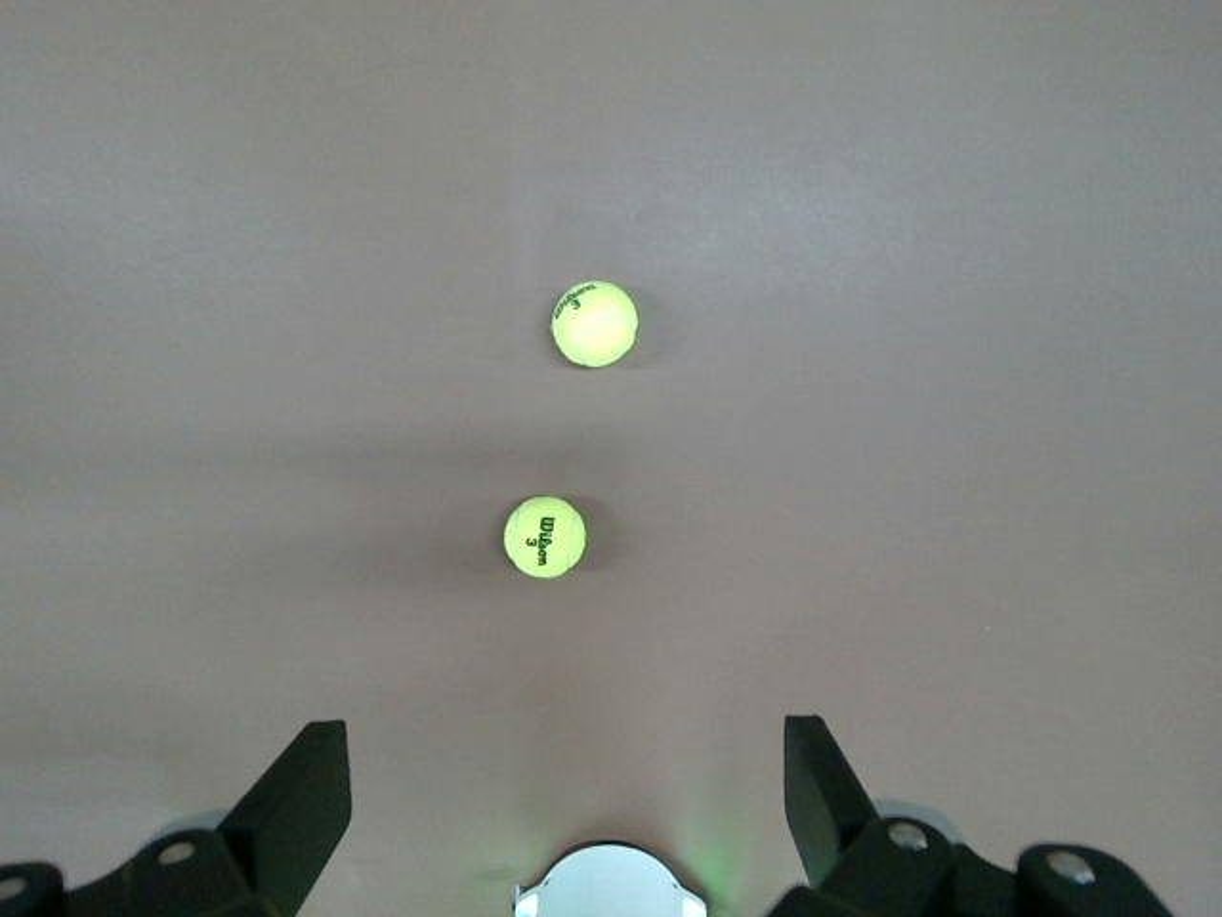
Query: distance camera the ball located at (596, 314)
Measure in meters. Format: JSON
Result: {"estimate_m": 0.571}
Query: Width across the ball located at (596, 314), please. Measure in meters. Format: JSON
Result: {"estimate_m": 0.066}
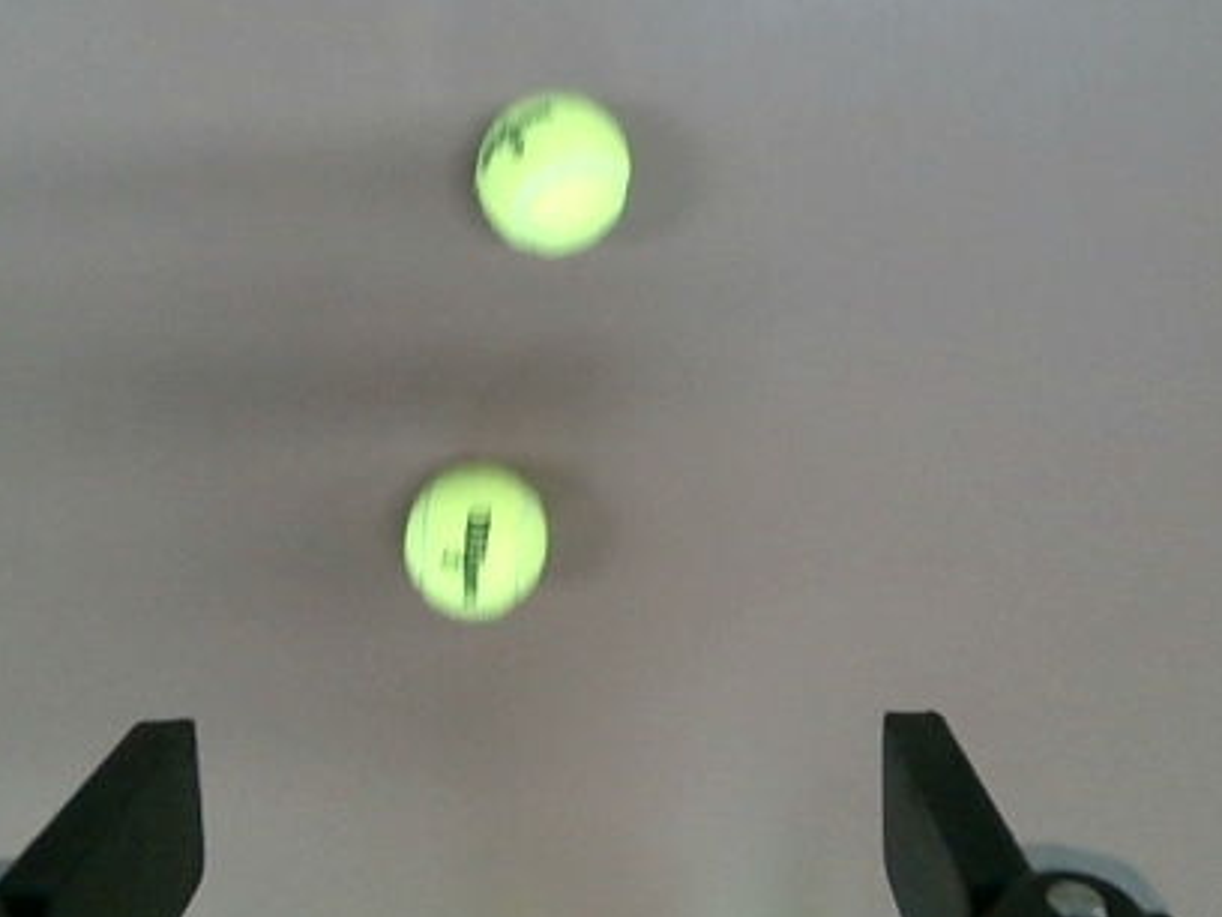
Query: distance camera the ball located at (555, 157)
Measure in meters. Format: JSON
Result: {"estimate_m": 0.496}
